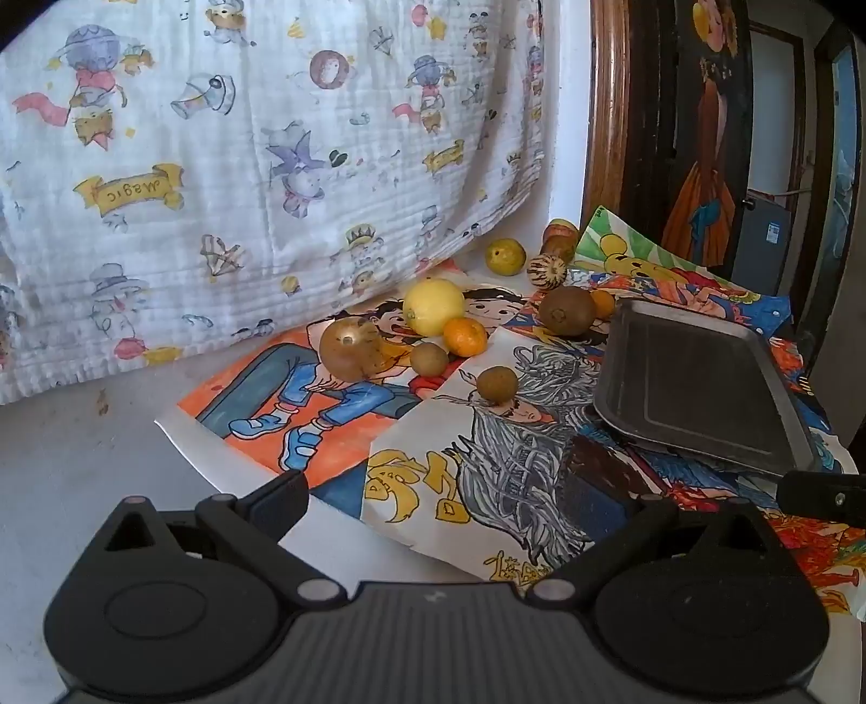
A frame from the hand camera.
Suppose a lens blur is added that grows stronger with distance from the camera. Which of the yellow lemon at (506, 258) or the brown round fruit at (497, 382) would be less blurred?

The brown round fruit.

If the frame stays fixed, which way must the picture move to put the cartoon-print cloth at (215, 174) in the centre, right or left?

Right.

To retreat from the cartoon-print cloth at (215, 174), should a gripper at the image's centre head right or left in the picture?

Right.

